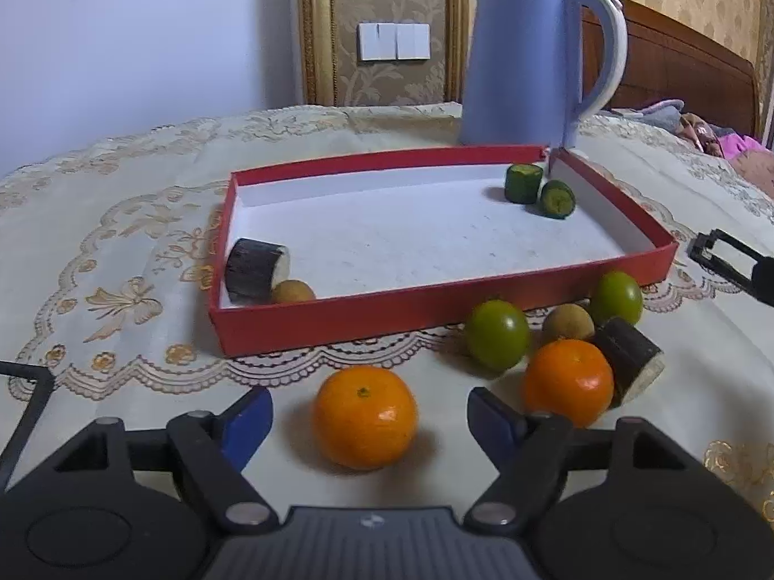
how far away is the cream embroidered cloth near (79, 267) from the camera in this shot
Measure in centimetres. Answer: 29.0 centimetres, roughly.
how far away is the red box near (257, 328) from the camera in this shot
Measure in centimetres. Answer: 20.5 centimetres, roughly.
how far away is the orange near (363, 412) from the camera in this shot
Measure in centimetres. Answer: 13.6 centimetres, roughly.
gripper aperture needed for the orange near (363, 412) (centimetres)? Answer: Looks like 3.8 centimetres.
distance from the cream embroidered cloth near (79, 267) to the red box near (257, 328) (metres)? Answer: Roughly 0.209 metres.
